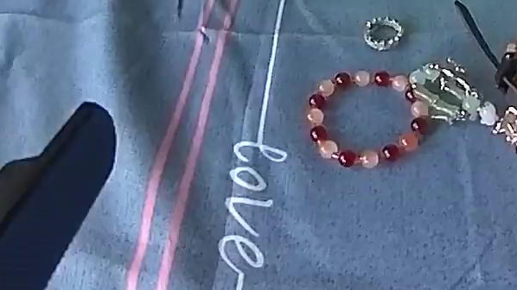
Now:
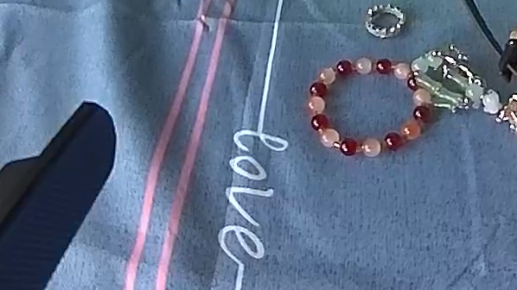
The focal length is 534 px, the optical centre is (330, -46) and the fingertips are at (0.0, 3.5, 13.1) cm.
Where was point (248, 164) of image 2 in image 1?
[247, 175]
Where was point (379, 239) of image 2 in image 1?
[377, 249]
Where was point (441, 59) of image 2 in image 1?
[438, 71]
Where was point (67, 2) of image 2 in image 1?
[67, 12]
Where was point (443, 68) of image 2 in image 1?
[441, 81]
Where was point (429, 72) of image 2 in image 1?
[426, 84]
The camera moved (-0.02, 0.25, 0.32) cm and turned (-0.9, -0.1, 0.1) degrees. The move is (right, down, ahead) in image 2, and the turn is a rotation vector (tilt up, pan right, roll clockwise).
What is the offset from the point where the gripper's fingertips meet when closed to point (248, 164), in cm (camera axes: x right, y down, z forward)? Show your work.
Match in image 1: (247, 175)
Lens distortion: too large to triangulate
Depth by eye ≈ 22.4 cm
Right of the camera ≈ -3.7 cm
Down from the camera ≈ 9.5 cm
Offset = (right, down, depth) − fingertips = (-3.7, 9.5, 22.4) − (0.0, 3.5, 13.1) = (-3.7, 6.0, 9.3) cm
Between the fingers? no
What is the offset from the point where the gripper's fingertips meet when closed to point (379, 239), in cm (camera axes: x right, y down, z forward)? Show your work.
Match in image 1: (377, 249)
Lens distortion: too large to triangulate
Depth by eye ≈ 19.0 cm
Right of the camera ≈ 2.0 cm
Down from the camera ≈ 11.4 cm
Offset = (right, down, depth) − fingertips = (2.0, 11.4, 19.0) − (0.0, 3.5, 13.1) = (2.0, 7.9, 5.9) cm
Between the fingers? no
